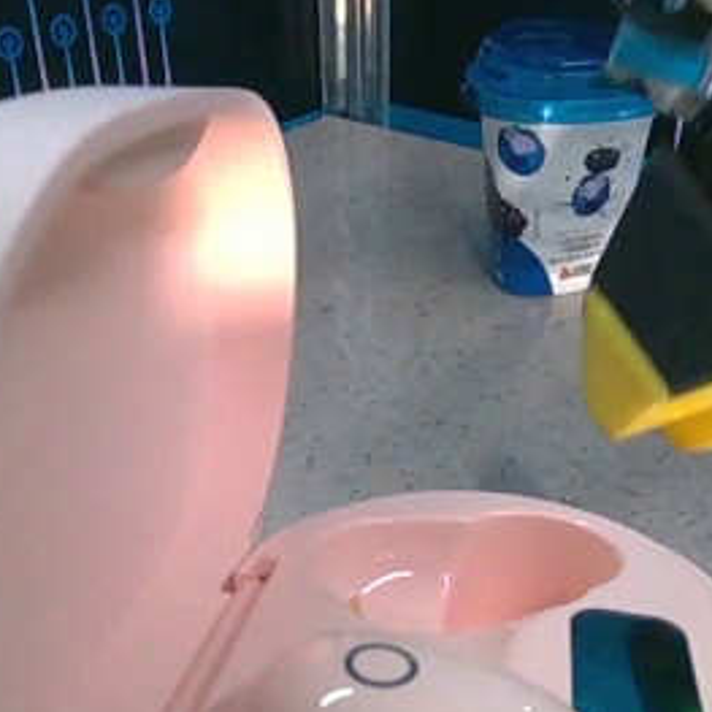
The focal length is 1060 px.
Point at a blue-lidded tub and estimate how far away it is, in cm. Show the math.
Location: (561, 193)
Endpoints: (485, 165), (646, 143)
Span in the image = √((646 - 485)² + (165 - 143)²) = 162 px
Real span ≈ 7.4 cm
Distance = focal length × real span / span in the image = 1060 × 7.4 / 162 = 48.4 cm
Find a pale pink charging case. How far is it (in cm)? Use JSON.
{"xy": [242, 626], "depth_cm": 7.5}
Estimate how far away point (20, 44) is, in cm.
56.9
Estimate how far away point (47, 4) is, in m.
0.58
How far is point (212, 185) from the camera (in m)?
0.08
